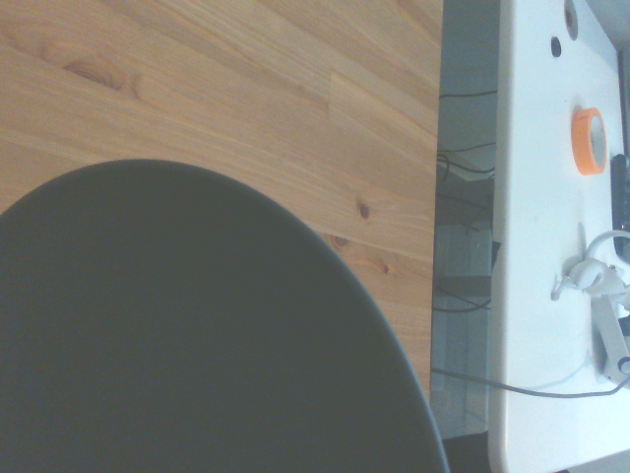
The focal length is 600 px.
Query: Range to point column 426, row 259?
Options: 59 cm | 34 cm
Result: 59 cm
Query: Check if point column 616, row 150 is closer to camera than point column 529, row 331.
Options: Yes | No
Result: No
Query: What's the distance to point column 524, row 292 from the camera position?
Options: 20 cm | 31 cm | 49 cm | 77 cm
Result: 77 cm
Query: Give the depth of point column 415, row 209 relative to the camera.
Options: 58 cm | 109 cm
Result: 58 cm
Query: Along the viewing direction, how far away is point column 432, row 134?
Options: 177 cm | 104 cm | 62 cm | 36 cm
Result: 62 cm
